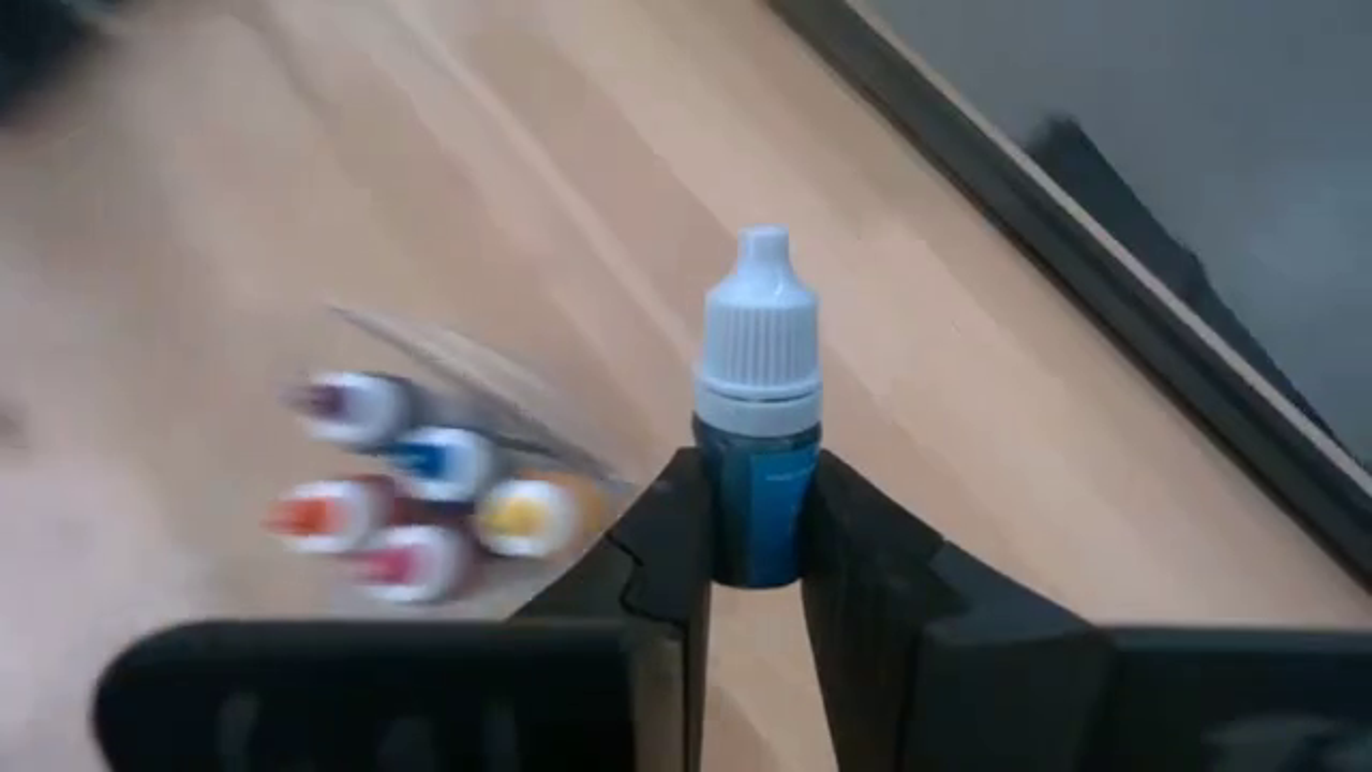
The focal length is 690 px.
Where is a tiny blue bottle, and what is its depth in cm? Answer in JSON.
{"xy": [759, 389], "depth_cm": 9.1}
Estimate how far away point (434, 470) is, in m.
0.25
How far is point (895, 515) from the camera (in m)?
0.08
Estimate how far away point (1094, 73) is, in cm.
34.4
